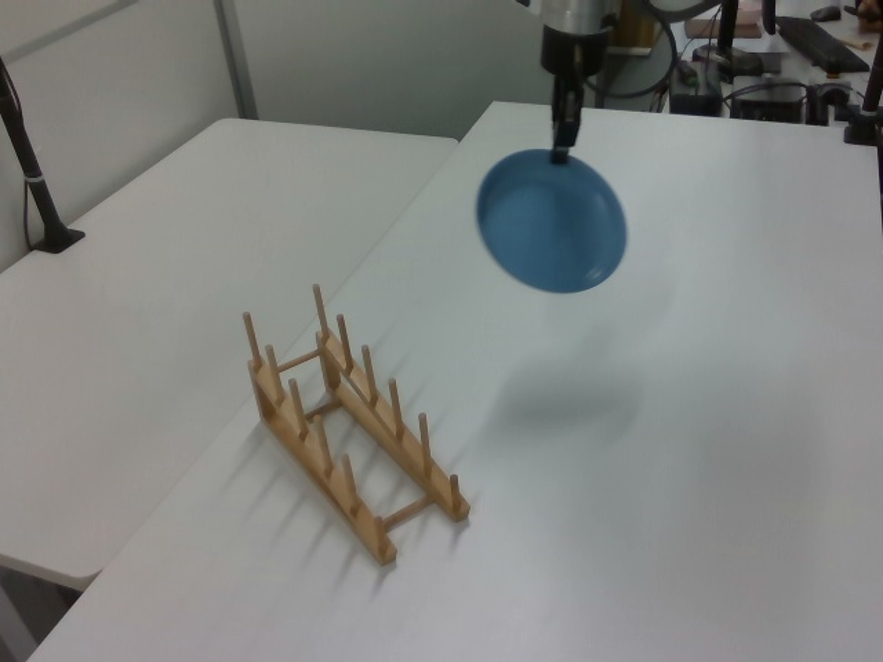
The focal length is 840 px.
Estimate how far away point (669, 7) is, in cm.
79.2
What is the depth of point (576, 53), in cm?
93.5
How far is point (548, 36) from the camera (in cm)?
94.3
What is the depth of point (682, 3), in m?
0.787
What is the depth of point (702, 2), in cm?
78.9
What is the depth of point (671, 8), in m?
0.794
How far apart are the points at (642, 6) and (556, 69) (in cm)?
16.2
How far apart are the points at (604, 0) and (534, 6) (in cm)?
8.5
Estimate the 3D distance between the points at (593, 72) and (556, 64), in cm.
4.4
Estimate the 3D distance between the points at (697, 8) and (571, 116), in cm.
20.1
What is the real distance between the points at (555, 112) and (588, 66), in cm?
7.5
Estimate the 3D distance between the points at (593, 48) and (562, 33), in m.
0.041
